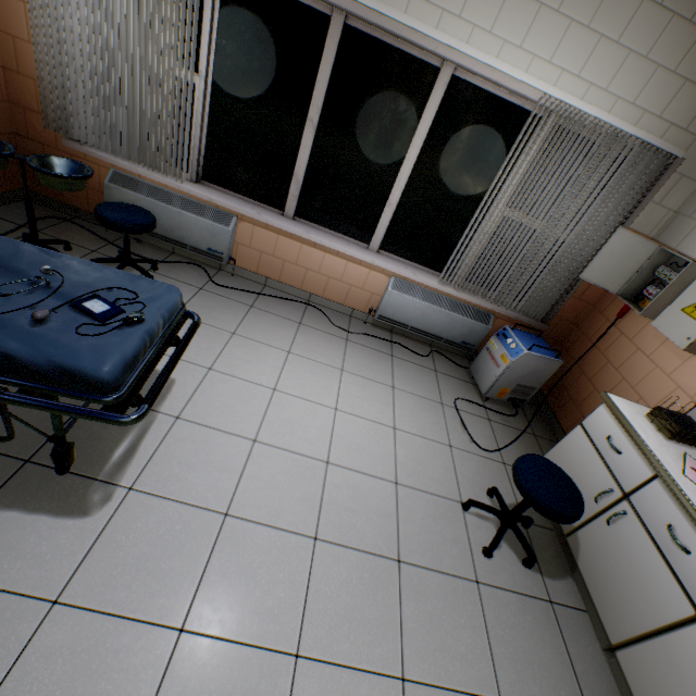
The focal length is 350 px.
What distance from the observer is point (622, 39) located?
8.20 ft

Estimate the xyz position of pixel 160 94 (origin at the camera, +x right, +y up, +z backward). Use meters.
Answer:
(-1.51, 2.04, -2.80)

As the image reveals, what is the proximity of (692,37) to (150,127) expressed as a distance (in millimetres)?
4178

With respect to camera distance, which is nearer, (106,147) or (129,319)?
(129,319)

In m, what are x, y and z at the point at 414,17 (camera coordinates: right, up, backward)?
(0.49, 2.40, -2.53)

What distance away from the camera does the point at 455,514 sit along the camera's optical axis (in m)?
2.36

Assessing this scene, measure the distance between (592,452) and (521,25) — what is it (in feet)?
10.1

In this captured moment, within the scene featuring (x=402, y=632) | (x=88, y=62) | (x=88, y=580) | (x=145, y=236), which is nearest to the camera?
(x=88, y=580)

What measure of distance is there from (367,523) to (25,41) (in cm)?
449

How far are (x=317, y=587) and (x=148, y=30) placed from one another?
396 cm

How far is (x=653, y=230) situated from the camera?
10.5 feet

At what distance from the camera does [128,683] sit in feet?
4.20

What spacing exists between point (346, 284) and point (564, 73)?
244 centimetres

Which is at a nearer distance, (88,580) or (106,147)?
(88,580)

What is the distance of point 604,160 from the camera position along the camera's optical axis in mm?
2861

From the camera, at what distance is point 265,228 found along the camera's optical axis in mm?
3486

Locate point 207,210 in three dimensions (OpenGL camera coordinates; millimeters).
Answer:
(-1361, 1330, -3363)

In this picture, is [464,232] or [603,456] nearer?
[603,456]

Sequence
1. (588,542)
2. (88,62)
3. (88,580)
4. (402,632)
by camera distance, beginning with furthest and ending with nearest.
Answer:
(88,62) > (588,542) > (402,632) > (88,580)

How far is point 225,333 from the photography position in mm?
2982

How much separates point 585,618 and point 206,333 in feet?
10.7

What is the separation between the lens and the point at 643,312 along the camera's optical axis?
290 cm

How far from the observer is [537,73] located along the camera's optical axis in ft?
8.67
